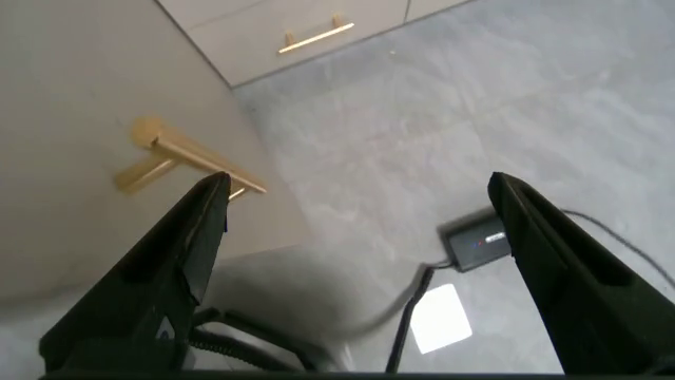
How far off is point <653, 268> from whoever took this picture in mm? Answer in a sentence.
From the look of it, point <653, 268> is 782 mm from the camera.
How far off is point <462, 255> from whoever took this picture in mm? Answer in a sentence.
From the look of it, point <462, 255> is 754 mm from the camera.
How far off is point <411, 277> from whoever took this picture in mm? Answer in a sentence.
From the look of it, point <411, 277> is 802 mm from the camera.
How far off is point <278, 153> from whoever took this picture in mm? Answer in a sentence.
From the look of it, point <278, 153> is 858 mm from the camera.
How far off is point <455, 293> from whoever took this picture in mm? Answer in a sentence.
From the look of it, point <455, 293> is 792 mm from the camera.
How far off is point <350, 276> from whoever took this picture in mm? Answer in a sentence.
From the look of it, point <350, 276> is 811 mm from the camera.
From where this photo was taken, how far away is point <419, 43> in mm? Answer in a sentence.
From the look of it, point <419, 43> is 872 mm from the camera.
